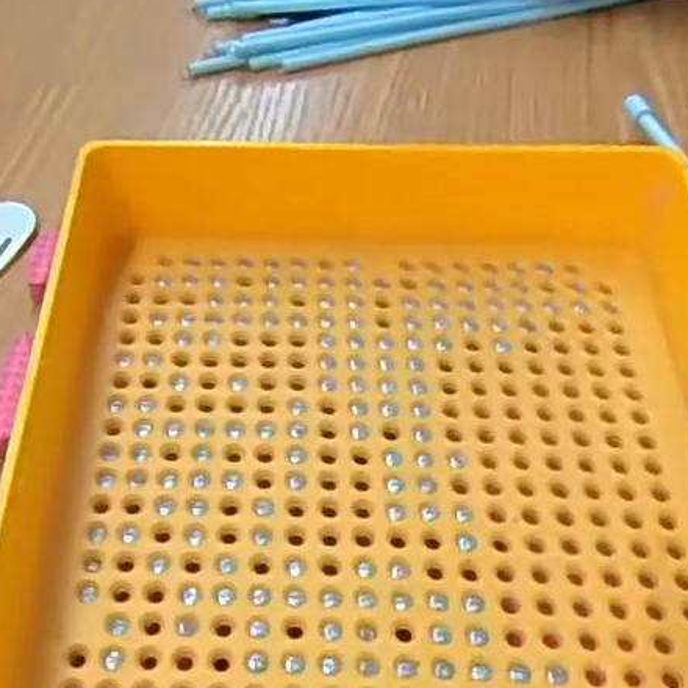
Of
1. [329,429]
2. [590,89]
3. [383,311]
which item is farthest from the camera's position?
[590,89]

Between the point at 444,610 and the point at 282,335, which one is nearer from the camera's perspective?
the point at 444,610

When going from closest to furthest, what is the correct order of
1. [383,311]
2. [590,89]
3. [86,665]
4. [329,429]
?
[86,665], [329,429], [383,311], [590,89]

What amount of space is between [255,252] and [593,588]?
0.121 metres

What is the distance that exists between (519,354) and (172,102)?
166 mm

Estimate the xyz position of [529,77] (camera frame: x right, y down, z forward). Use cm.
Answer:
(6.3, -9.2, 36.0)

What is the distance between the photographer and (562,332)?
0.808ft

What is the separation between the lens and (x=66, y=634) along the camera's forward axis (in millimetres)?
182

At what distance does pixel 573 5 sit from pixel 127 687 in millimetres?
306

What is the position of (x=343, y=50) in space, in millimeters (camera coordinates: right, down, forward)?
(-2, -104, 360)

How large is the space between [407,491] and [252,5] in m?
0.232

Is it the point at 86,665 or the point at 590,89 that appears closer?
the point at 86,665

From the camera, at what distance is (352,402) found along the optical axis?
0.226 m

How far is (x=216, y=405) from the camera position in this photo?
22.3 cm

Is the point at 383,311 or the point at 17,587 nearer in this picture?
the point at 17,587

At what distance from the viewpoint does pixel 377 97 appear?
34.7cm

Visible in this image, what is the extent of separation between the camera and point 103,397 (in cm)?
22.2

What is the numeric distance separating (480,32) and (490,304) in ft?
0.528

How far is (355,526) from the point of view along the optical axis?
0.663 feet

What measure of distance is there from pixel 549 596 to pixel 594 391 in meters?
0.057

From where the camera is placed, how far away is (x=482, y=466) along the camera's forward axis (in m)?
0.215

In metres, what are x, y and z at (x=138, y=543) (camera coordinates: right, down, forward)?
(-0.043, 0.042, 0.196)

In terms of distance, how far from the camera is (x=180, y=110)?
338 mm
